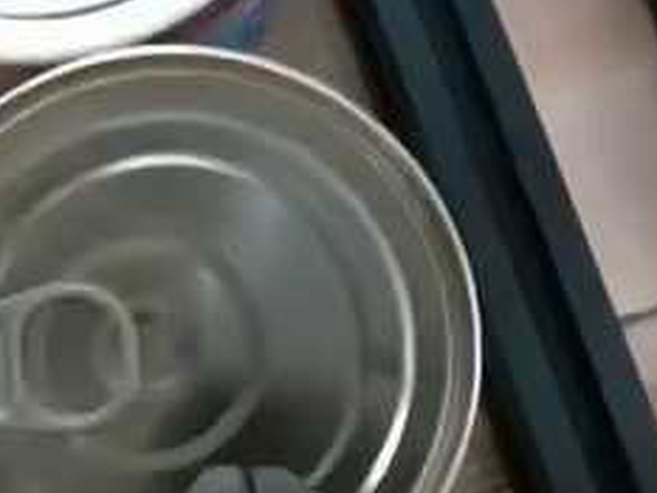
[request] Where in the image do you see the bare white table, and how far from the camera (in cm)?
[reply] bare white table not found
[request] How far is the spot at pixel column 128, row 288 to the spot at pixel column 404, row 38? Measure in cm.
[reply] 8
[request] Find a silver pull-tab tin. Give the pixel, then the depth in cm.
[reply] column 167, row 331, 13 cm
